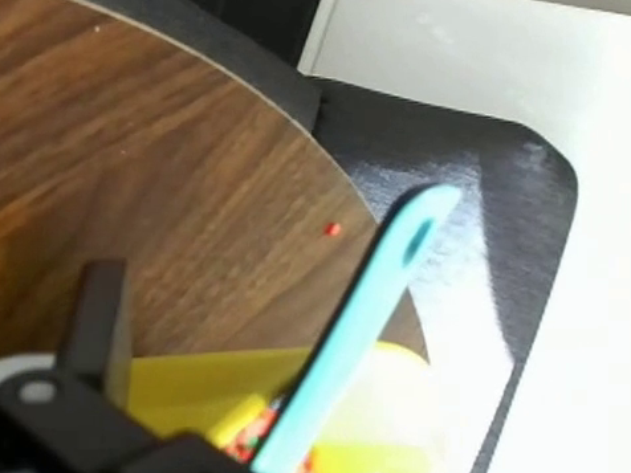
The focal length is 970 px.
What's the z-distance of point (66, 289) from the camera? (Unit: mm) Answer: 217 millimeters, roughly.
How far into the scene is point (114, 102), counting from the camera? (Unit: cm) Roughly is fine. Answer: Roughly 21 centimeters from the viewpoint.
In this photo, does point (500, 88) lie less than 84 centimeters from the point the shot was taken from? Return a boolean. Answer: false
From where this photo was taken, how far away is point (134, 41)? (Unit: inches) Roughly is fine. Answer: Roughly 8 inches.
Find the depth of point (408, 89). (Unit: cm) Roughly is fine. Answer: That's 204 centimeters.
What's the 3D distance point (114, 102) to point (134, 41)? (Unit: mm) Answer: Approximately 14 millimeters.
